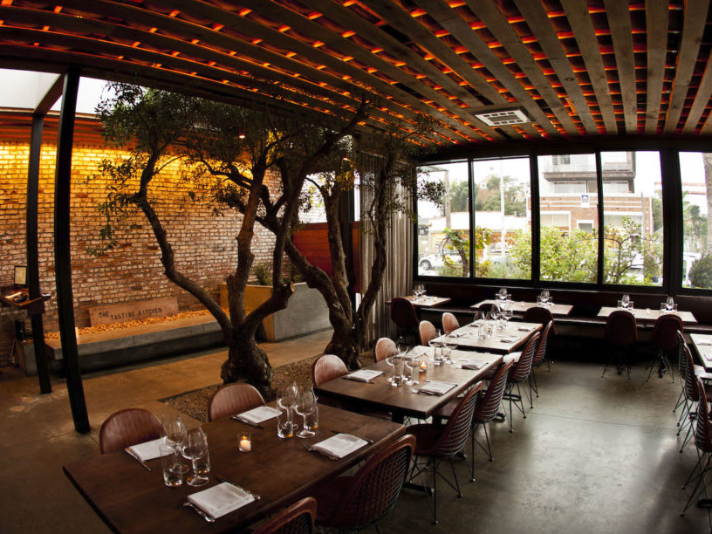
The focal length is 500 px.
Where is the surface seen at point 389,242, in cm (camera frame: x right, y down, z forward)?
(66, -49, 995)

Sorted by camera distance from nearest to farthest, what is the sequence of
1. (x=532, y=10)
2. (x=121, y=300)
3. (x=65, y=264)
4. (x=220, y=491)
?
(x=220, y=491), (x=532, y=10), (x=65, y=264), (x=121, y=300)

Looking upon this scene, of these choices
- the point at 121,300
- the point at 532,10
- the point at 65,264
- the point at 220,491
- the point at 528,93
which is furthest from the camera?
the point at 121,300

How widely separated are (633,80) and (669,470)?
401 cm

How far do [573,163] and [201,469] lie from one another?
8732 millimetres

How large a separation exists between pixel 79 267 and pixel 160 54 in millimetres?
5404

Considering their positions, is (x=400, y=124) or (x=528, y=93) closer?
(x=528, y=93)

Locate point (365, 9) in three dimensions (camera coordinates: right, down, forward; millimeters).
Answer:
(69, -2030, 3984)

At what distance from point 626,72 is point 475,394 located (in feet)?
12.5

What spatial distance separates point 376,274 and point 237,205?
2.23 meters

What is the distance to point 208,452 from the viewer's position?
291 centimetres

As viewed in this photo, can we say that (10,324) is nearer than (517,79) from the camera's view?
No

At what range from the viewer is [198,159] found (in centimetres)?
610

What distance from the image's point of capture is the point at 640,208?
8853mm

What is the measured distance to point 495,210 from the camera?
32.7 ft

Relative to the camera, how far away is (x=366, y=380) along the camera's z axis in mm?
4405

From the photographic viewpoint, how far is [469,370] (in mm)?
4711

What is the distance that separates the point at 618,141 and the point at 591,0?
5586 mm

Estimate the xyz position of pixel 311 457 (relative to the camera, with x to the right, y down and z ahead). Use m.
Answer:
(-0.26, 1.13, 2.91)

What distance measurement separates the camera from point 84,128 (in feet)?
25.4

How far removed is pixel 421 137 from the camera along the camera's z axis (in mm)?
8354

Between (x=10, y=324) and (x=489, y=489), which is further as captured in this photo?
(x=10, y=324)

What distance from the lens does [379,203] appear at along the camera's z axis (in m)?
7.22
